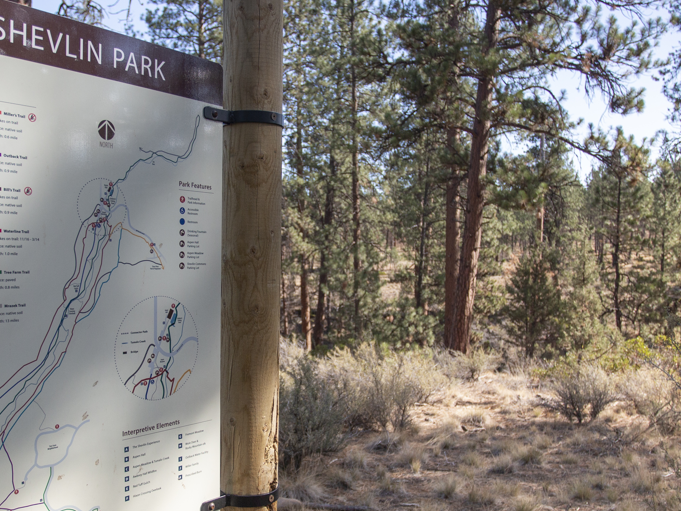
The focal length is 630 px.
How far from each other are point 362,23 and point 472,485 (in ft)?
51.1

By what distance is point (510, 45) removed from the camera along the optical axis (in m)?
11.9

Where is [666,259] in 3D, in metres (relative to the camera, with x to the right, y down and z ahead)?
(13.51, 0.30, 28.03)

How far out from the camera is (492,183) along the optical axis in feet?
39.1

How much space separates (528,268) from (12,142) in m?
20.2

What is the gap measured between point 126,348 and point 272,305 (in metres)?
0.52

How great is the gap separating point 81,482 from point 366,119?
699 inches

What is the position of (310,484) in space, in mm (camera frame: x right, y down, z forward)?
(-302, 2166, 5751)

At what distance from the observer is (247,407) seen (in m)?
2.05

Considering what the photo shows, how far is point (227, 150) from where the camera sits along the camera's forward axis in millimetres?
2091

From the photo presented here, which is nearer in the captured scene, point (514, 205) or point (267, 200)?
point (267, 200)

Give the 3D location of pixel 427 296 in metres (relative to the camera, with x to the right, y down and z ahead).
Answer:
(3.27, 1.69, 24.81)

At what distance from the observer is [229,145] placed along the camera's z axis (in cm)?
209

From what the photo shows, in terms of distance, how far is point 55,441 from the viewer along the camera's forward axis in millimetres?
1591

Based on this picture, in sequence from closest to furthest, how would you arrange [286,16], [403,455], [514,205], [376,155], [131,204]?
[131,204], [403,455], [514,205], [376,155], [286,16]

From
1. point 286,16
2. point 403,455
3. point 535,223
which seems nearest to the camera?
point 403,455

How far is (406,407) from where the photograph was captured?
813 centimetres

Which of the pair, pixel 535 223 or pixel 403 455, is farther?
pixel 535 223

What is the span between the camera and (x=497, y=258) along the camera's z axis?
2431cm

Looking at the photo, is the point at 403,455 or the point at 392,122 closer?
the point at 403,455

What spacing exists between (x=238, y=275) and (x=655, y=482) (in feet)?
17.7

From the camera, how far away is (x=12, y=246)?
151 centimetres

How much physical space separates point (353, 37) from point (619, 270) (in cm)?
1754
